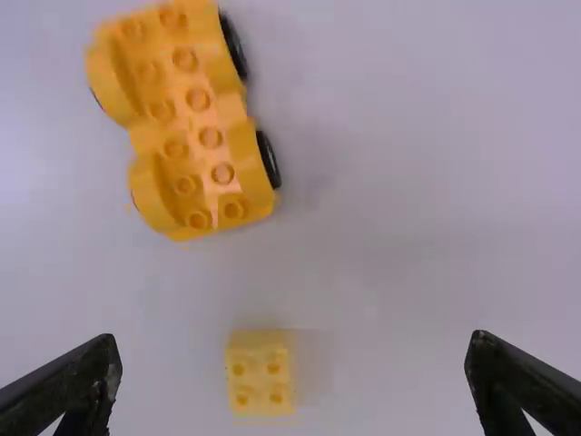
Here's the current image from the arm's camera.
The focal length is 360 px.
Along the horizontal axis, is the black wheel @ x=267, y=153 right of the end effector? Format: JSON
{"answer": false}

is the robot's gripper to the right of the paler yellow block @ x=259, y=356? Format: JSON
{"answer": true}

In this photo, which way must the black wheel travel vertically to reach the paler yellow block @ x=259, y=356: up or down? Format: JSON
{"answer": "down"}

Is 60 mm of forward travel enough to carry the fingertips beyond the point where they line up with the black wheel? Format: JSON
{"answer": false}

